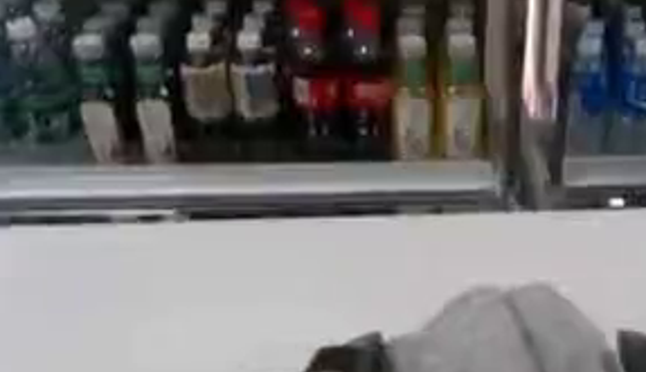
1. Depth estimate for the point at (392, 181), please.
42.4 in
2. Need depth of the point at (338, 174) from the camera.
42.8 in
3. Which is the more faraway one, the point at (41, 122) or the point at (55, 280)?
the point at (41, 122)
